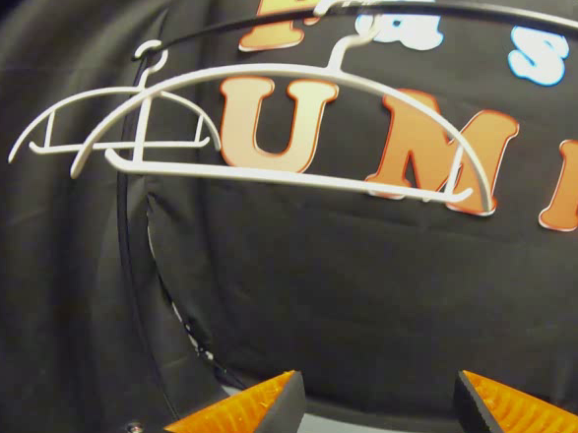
- Work out which of the surface at <308, 230> and the surface at <212, 373> is closer to the camera.
- the surface at <308, 230>
- Along the viewing direction, how far away is the surface at <121, 325>?
- 895 millimetres
- What's the distance from my viewpoint to the surface at <285, 161>?
- 762 millimetres
- How far does the camera sit from the surface at <233, 85>?
- 730 millimetres
- Checking: how far is the surface at <339, 231> from my camera right now?
- 750 millimetres
